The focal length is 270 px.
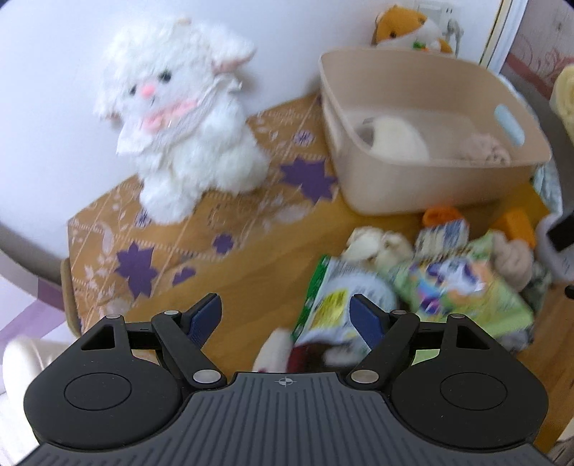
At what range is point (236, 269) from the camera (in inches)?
11.75

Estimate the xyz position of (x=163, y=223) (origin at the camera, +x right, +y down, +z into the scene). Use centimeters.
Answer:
(-14.7, -1.8, 29.6)

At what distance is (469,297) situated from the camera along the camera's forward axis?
163 millimetres

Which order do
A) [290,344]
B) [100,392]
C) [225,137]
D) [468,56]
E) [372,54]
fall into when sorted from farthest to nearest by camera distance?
[468,56], [372,54], [225,137], [290,344], [100,392]

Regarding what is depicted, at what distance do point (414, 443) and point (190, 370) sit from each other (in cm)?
5.8

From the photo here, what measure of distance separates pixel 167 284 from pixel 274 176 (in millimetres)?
191

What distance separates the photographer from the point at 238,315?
0.279m

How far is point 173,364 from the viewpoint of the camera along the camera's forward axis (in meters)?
0.069

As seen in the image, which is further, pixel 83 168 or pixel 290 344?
pixel 83 168

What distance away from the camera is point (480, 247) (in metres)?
0.172

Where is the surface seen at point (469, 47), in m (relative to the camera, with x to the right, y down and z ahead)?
(0.514, -0.537, 0.470)

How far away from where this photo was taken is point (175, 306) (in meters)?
0.284

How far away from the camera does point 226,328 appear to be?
27.4cm

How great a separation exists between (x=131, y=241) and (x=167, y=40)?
0.254 metres

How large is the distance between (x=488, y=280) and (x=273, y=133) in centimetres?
33.0

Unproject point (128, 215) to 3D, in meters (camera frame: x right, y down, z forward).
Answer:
(-0.225, -0.032, 0.334)

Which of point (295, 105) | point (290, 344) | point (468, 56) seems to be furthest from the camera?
point (468, 56)

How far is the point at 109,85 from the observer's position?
178mm

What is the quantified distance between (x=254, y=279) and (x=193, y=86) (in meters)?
0.208

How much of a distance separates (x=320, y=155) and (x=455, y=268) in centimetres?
24.0

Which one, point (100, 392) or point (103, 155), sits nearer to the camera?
point (100, 392)

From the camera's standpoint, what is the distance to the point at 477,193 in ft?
0.914

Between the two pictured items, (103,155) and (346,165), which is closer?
(346,165)
